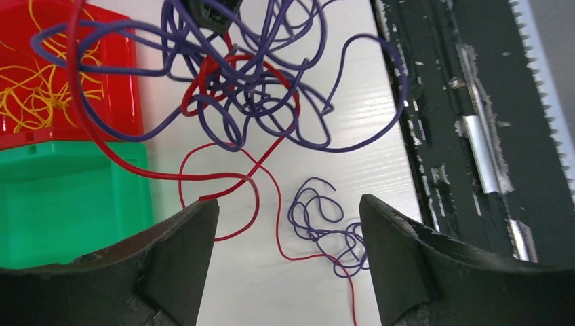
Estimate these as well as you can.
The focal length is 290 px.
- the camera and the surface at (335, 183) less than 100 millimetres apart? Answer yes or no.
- no
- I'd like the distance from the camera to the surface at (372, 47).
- Roughly 275 millimetres from the viewpoint.
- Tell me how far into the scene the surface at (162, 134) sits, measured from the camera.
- Roughly 288 millimetres from the viewpoint.
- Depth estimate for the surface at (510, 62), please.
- 258 millimetres.
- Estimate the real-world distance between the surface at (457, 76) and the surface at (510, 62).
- Best guess: 47 millimetres.
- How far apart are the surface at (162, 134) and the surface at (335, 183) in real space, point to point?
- Estimated: 176 millimetres.
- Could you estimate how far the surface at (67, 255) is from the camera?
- 286 millimetres, roughly.
